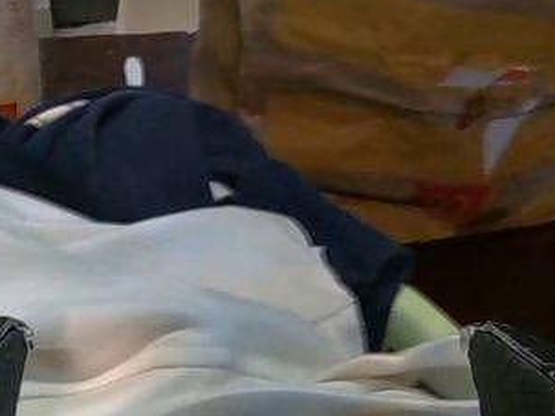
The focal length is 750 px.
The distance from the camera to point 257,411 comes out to 123 mm.
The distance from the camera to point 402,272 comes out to 266 mm.
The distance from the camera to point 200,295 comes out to 156 mm.
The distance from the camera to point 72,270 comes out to 153 mm.
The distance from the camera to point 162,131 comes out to 265 mm.
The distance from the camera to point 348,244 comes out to 268 mm.
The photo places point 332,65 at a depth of 300 mm.
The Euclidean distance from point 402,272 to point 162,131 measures 99 mm.
